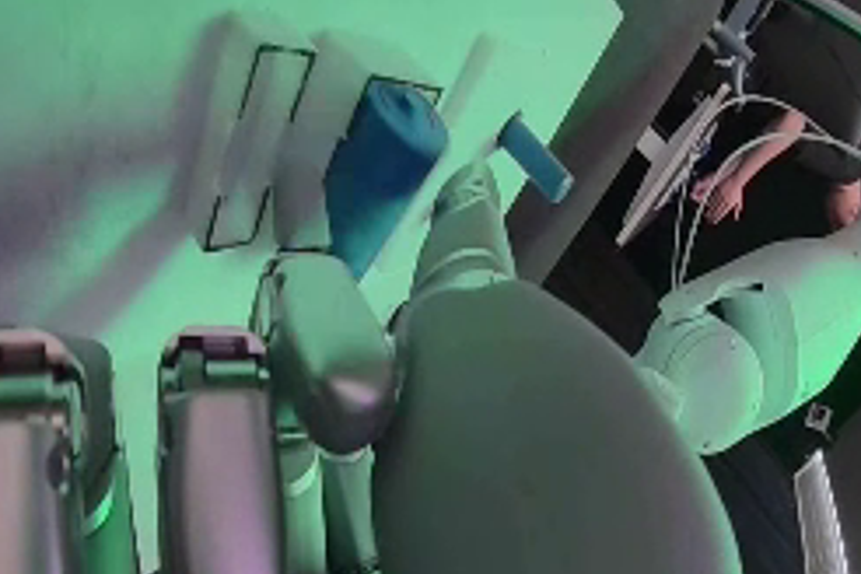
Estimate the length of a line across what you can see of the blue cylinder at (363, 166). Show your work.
Real span ≈ 2.4 cm
Opposite edges: (338, 151), (410, 194)
Apparent span = √((410 - 338)² + (194 - 151)²) = 84 px
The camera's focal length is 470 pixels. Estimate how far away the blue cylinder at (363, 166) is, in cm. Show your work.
Distance = focal length · real span / apparent span = 470 · 2.4 / 84 = 13.4 cm
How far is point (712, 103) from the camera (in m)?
1.230
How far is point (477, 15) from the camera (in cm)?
17.5
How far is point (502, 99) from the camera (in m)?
0.227
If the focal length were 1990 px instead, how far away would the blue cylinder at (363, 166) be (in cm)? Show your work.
Distance = focal length · real span / apparent span = 1990 · 2.4 / 84 = 56.9 cm
